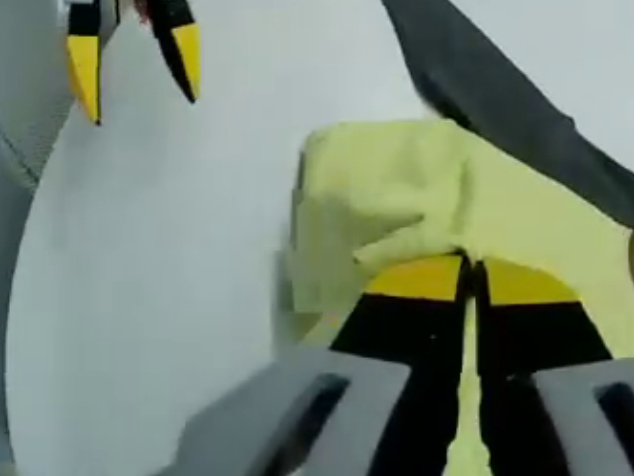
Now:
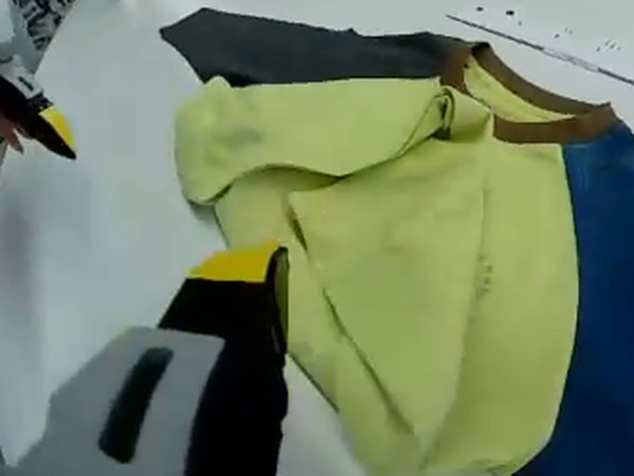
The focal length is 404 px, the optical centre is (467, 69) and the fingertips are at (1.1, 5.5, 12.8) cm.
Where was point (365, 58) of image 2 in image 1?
[577, 166]
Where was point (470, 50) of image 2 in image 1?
out of view
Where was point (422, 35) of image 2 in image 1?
[631, 176]
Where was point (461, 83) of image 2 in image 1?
out of view
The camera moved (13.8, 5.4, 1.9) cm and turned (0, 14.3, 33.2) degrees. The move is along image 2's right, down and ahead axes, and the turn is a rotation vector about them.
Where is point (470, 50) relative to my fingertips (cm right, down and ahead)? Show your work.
Match in image 1: out of view, so can't triangulate
Depth by eye ≈ 33.2 cm
Right of the camera = (x − centre x) × depth / focal length = (470 − 467) × 33.2 / 404 = 0.2 cm
Down from the camera = (y − centre y) × depth / focal length = (50 − 69) × 33.2 / 404 = -1.6 cm
Offset = (right, down, depth) − fingertips = (0.2, -1.6, 33.2) − (1.1, 5.5, 12.8) = (-0.9, -7.1, 20.4) cm
If I closed now, would that point be between the fingertips? no
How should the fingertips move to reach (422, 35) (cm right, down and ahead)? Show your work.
Match in image 1: (631, 176)
Lens distortion: too large to triangulate
Depth by eye ≈ 35.7 cm
Right of the camera = (x − centre x) × depth / focal length = (422 − 467) × 35.7 / 404 = -4.0 cm
Down from the camera = (y − centre y) × depth / focal length = (35 − 69) × 35.7 / 404 = -3.0 cm
Offset = (right, down, depth) − fingertips = (-4.0, -3.0, 35.7) − (1.1, 5.5, 12.8) = (-5.1, -8.5, 22.9) cm
If I closed now, would that point be between the fingertips? no
